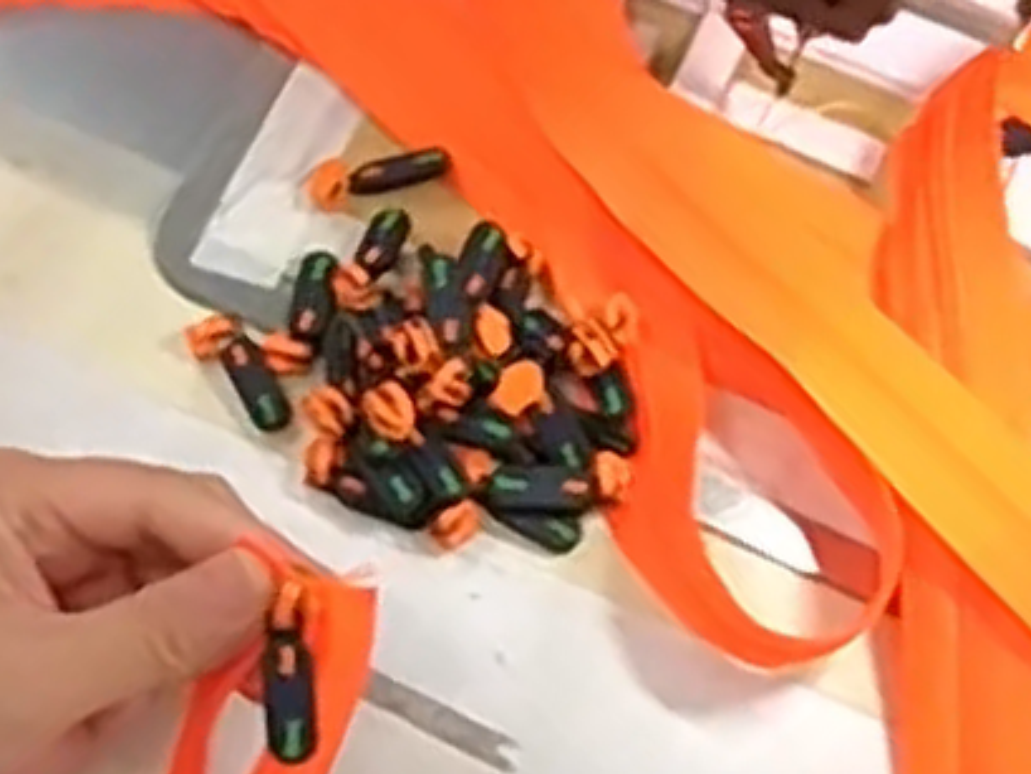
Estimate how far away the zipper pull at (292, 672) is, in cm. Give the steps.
Edges: (284, 580), (294, 764)
Physical size ≈ 3.8 cm
Apparent size = √((294 − 284)² + (764 − 580)²) = 184 px
Focal length ≈ 1610 px
Distance = focal length × physical size ÷ apparent size = 1610 × 3.8 ÷ 184 = 33.2 cm
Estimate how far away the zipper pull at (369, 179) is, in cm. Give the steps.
Edges: (307, 194), (444, 150)
Physical size ≈ 3.9 cm
Apparent size = √((444 − 307)² + (194 − 150)²) = 144 px
Distance = focal length × physical size ÷ apparent size = 1610 × 3.9 ÷ 144 = 43.6 cm
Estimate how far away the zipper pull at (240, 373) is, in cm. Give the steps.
Edges: (198, 321), (289, 426)
Physical size ≈ 3.6 cm
Apparent size = √((289 − 198)² + (426 − 321)²) = 139 px
Distance = focal length × physical size ÷ apparent size = 1610 × 3.6 ÷ 139 = 41.7 cm
